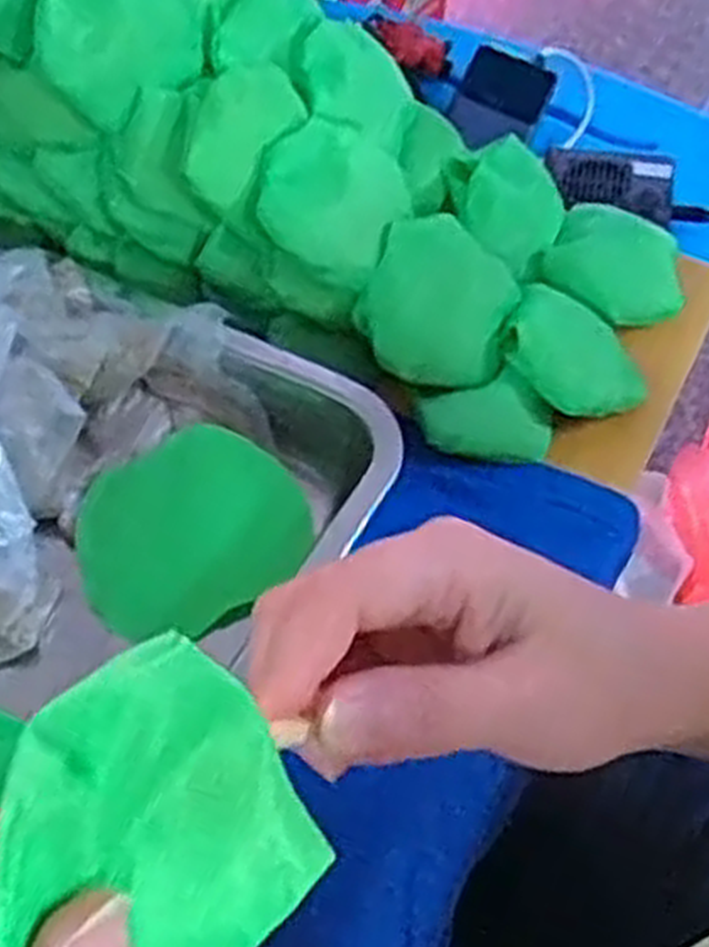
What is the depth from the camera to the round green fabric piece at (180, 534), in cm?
44.6
